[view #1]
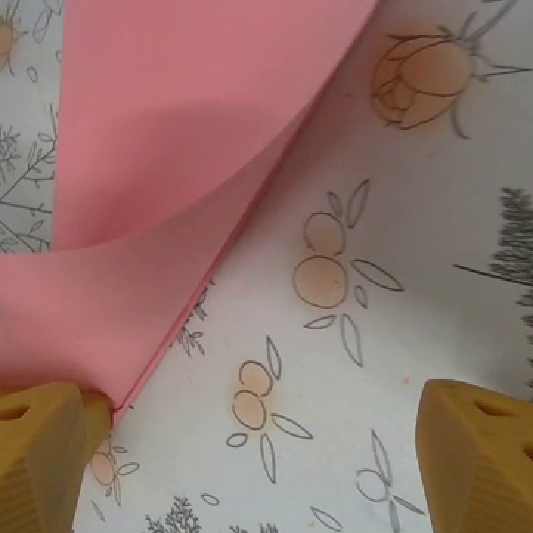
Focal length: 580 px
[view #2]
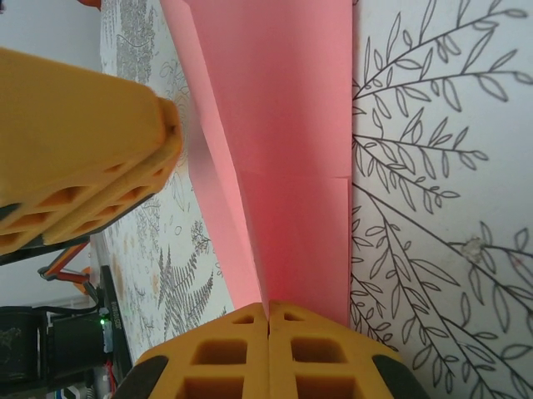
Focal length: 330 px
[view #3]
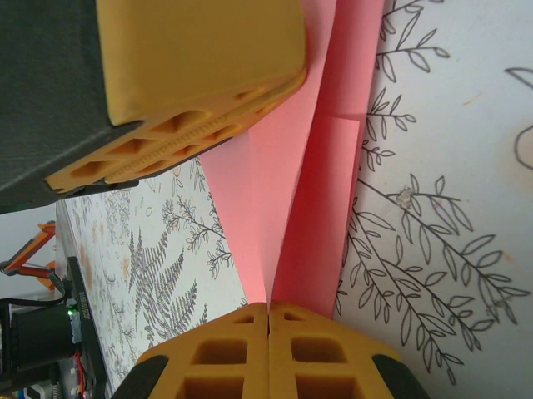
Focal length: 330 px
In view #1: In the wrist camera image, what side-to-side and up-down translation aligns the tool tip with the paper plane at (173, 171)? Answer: left by 0.019 metres, then up by 0.016 metres
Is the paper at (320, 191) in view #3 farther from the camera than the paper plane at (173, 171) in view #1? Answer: no
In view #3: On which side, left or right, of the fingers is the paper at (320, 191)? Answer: right
